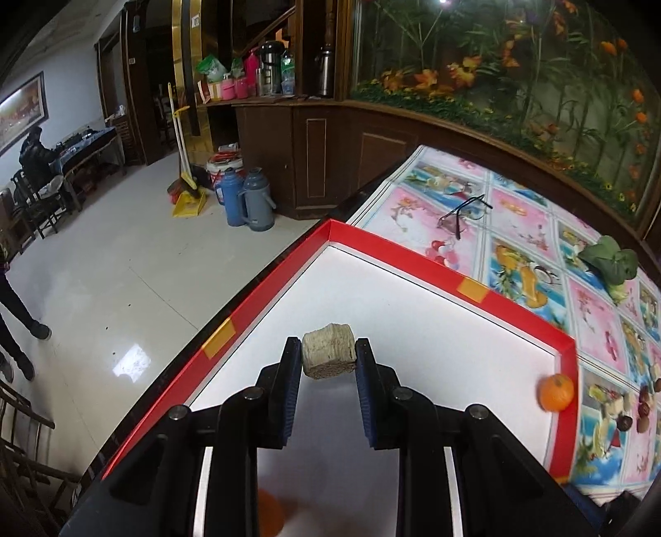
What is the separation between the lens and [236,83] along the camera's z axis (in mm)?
1126

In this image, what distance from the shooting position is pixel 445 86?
0.789 meters

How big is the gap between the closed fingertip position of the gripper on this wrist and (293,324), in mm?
48

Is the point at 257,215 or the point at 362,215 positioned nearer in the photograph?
the point at 362,215

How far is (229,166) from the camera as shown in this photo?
4.613 ft

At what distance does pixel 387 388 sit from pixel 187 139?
217.7 cm

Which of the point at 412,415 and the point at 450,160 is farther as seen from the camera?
the point at 450,160

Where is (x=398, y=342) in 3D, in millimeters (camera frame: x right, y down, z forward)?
(49, 43, 168)

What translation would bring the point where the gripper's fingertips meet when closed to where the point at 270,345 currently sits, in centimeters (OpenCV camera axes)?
(-3.7, 0.8, 3.0)

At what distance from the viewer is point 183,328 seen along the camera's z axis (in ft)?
3.331

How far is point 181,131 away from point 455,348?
74.08 inches

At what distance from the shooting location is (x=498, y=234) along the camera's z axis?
0.283 m

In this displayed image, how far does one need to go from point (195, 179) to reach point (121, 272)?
89.5 centimetres

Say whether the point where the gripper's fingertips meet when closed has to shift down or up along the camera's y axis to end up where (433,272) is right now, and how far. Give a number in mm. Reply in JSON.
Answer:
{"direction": "up", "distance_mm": 41}

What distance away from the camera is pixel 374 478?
108 millimetres

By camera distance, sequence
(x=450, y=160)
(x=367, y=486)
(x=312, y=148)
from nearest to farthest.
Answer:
(x=367, y=486), (x=450, y=160), (x=312, y=148)

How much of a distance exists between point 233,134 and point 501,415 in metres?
2.026

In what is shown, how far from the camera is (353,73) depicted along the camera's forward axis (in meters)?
0.946

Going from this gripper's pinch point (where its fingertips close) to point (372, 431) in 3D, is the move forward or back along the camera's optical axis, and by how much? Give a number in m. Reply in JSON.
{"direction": "back", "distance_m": 0.062}

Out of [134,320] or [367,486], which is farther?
[134,320]

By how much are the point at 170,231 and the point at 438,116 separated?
5.637ft

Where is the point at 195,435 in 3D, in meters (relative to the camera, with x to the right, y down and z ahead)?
(-0.043, 0.051, 0.064)

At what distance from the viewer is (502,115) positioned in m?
0.755

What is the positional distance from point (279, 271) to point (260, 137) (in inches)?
53.15

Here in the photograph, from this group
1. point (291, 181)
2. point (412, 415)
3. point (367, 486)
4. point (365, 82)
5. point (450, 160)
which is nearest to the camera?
point (412, 415)

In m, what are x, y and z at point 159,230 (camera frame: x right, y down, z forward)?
(-1.187, -0.348, 1.491)

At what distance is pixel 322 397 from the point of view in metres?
0.140
